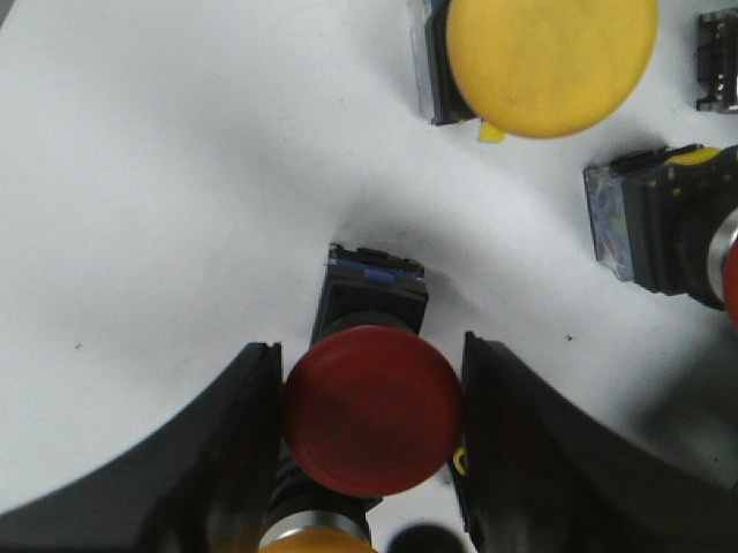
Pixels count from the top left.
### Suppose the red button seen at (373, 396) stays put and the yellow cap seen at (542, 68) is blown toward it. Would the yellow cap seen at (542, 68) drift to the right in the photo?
No

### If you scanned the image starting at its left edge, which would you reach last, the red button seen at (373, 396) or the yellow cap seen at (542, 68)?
The yellow cap

